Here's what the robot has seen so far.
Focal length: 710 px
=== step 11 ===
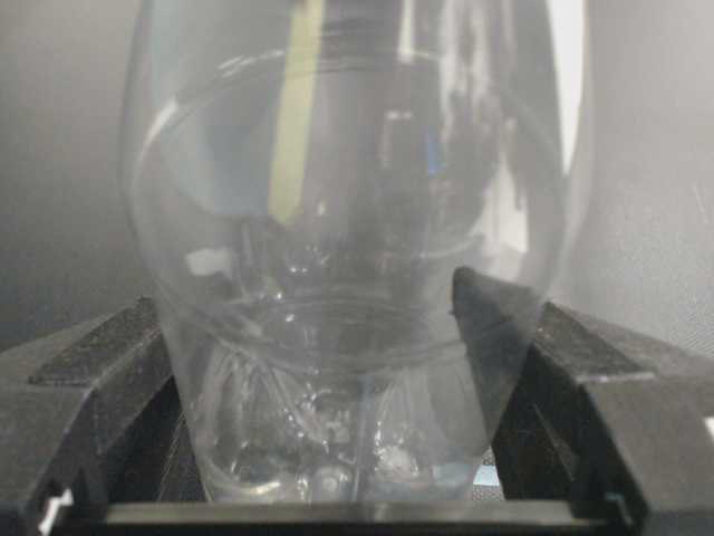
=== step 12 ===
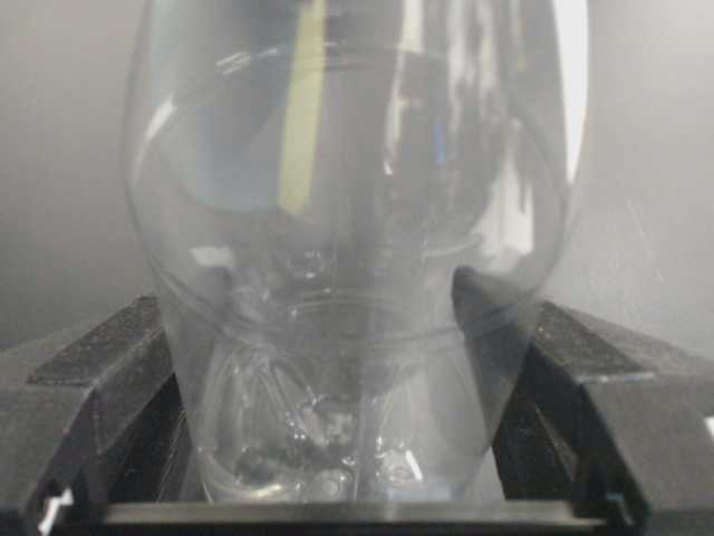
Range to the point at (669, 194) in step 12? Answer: 17.7 cm
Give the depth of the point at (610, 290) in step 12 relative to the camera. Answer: 17.5 cm
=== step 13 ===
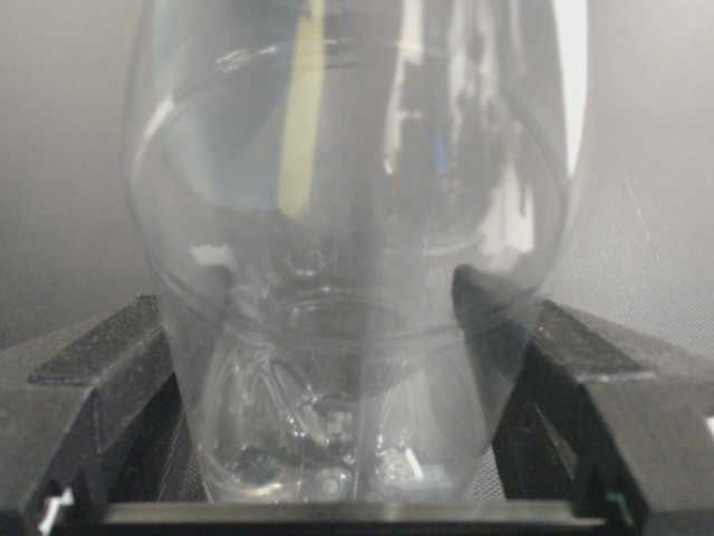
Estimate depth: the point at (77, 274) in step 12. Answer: 17.0 cm
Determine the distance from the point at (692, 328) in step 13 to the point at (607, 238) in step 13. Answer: 3.0 cm
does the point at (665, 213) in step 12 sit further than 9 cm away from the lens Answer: yes
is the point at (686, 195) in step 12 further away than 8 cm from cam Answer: yes
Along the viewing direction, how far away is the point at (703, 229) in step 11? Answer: 18.5 cm
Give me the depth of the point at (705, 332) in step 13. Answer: 16.4 cm
